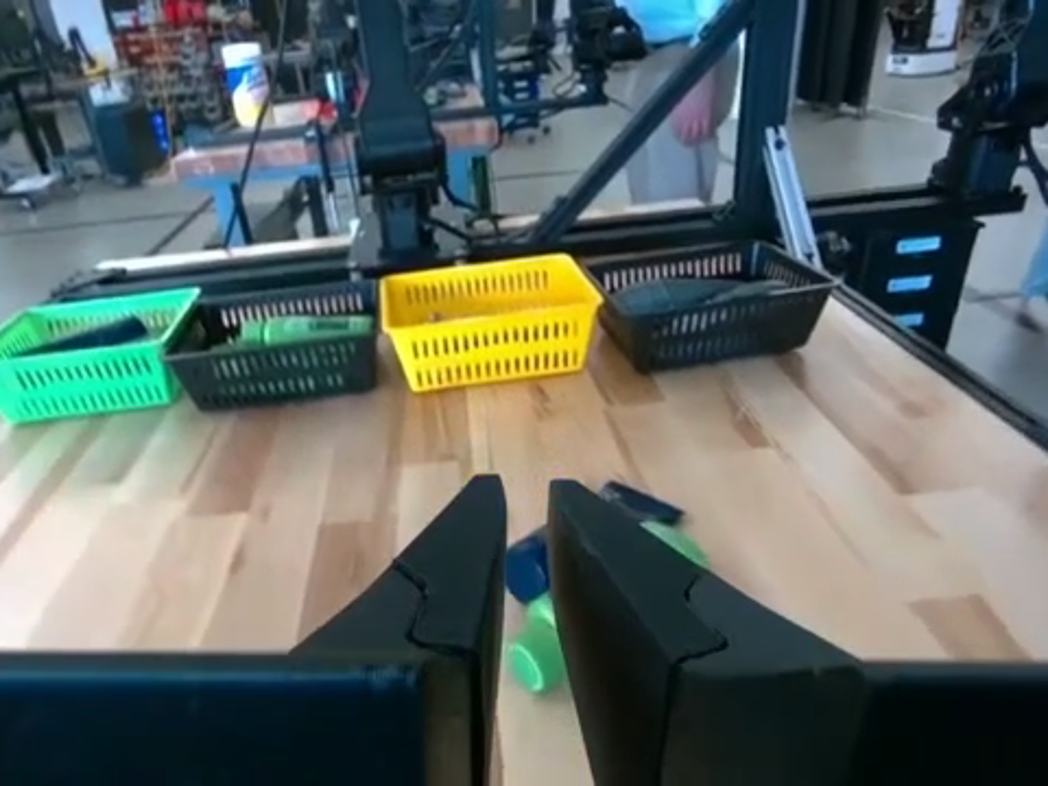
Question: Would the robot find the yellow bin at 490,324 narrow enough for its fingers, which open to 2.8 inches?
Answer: no

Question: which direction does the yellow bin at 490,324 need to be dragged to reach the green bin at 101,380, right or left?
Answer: left

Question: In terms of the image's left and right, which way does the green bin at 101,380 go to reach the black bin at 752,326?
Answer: right

